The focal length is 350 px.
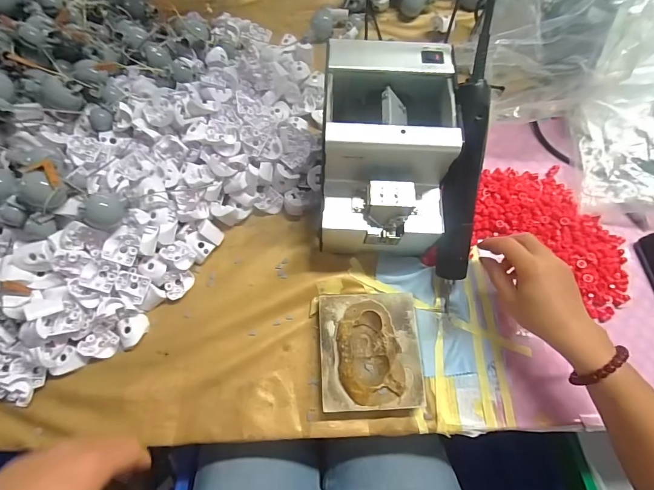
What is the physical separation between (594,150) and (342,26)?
0.414 metres

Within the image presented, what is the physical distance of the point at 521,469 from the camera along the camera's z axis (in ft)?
2.201

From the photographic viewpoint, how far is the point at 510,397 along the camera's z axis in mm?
371

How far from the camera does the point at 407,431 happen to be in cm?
35.8

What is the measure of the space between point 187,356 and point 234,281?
95 mm

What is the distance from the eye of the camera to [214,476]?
15.89 inches

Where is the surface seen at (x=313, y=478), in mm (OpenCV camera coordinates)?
(-17, 304, 453)

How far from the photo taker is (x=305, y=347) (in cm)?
38.4

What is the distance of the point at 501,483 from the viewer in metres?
0.713

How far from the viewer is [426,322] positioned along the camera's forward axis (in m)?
0.398

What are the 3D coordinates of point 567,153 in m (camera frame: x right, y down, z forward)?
(0.334, -0.127, 0.483)

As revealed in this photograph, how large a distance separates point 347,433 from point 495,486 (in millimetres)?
581

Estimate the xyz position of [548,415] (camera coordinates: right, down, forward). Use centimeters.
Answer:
(23.8, 18.4, 37.5)

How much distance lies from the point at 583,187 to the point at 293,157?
0.392 meters

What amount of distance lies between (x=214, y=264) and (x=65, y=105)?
24.5 cm

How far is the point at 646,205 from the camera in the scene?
0.458 metres

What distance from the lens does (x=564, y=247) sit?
427 millimetres

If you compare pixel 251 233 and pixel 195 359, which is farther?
pixel 251 233

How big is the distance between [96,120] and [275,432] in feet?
1.331

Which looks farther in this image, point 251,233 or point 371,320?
point 251,233

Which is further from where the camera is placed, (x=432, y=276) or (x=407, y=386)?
(x=432, y=276)
